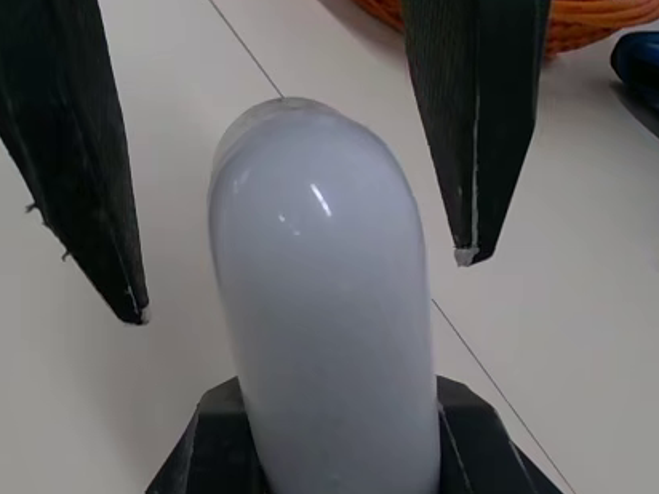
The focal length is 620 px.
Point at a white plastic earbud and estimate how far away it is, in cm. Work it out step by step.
Location: (314, 216)
Endpoints: (234, 347), (428, 315)
Size in pixels = √((428 − 234)² + (347 − 315)²) = 197 px
Actual size ≈ 2.1 cm
Depth = focal length × actual size / size in pixels = 620 × 2.1 / 197 = 6.6 cm
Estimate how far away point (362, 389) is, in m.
0.064
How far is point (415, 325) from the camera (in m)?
0.066
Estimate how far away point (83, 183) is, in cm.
7.5
